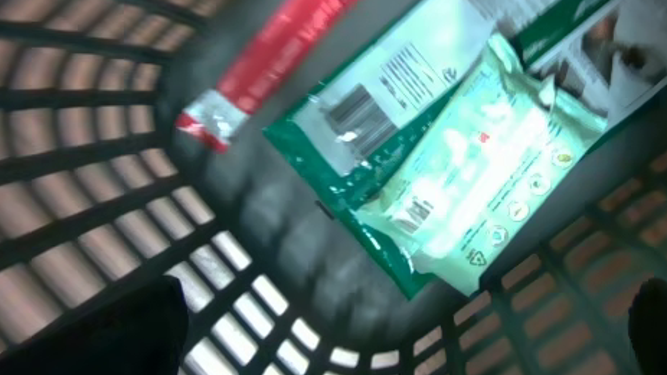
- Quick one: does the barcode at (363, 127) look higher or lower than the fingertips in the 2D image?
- Higher
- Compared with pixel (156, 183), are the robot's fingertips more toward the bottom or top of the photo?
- Bottom
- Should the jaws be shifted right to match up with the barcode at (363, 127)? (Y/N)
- N
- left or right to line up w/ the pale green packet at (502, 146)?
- Right
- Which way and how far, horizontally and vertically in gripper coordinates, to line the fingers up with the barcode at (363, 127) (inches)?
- Left 1 inch / down 2 inches
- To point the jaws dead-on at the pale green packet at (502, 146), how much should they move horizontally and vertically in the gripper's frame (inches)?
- Right 2 inches / down 2 inches
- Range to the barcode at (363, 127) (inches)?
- 11 inches
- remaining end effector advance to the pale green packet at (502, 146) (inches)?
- 6 inches
